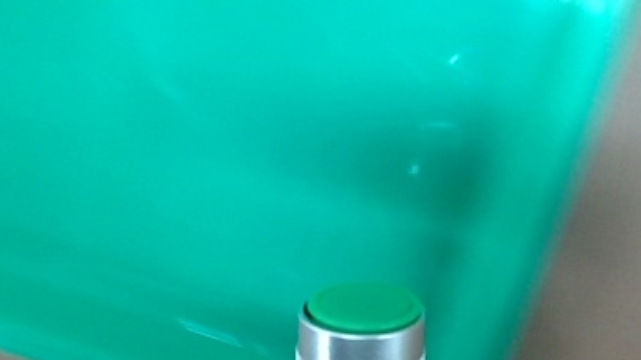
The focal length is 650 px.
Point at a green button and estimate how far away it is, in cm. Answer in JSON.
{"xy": [359, 307], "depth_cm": 14.5}
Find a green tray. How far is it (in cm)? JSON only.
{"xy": [184, 85], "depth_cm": 27.3}
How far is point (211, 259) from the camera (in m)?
0.30
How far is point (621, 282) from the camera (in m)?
0.28
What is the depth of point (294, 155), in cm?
27.7
